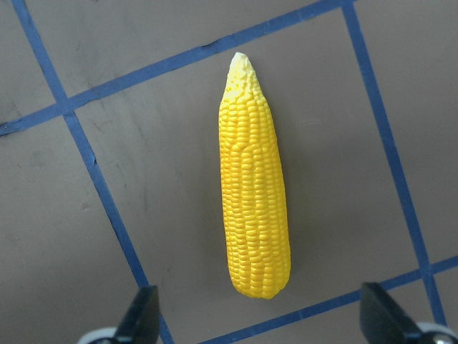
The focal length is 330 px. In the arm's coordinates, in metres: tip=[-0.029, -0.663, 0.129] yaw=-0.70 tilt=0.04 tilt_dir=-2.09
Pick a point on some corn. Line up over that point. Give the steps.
Corn: at (255, 218)
Going straight down, the gripper lands at: (247, 238)
Error right in the picture ≈ 0.005 m
Error up in the picture ≈ 0.014 m
Picture right, in the arm's axes = (cos(yaw), sin(yaw)) = (cos(-0.70), sin(-0.70)) = (0.765, -0.644)
Picture up, in the arm's axes = (-sin(yaw), cos(yaw)) = (0.644, 0.765)
Move = error right × picture right + error up × picture up = 0.005 × (0.765, -0.644) + 0.014 × (0.644, 0.765) = (0.013, 0.007) m
Target = tip + move = (-0.029, -0.663) + (0.013, 0.007) = (-0.016, -0.656) m
Length of the move = √(0.013² + 0.007²) = 0.015 m
Lined up before the move (within 0.02 m)? 0.015 < 0.02, so yes
